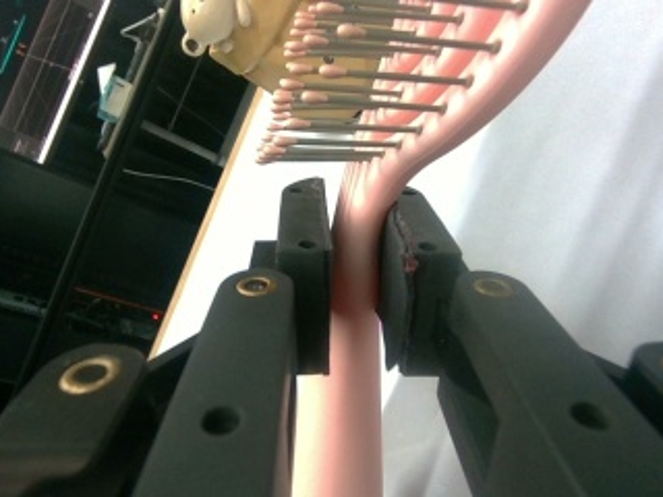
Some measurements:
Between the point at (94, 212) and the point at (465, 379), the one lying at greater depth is the point at (94, 212).
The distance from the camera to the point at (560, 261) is 12.4 centimetres.
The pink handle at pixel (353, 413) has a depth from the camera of 10.3 centimetres.
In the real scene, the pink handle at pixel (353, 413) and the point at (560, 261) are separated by 7.1 centimetres, point to point.
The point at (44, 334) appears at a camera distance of 117.5 centimetres.
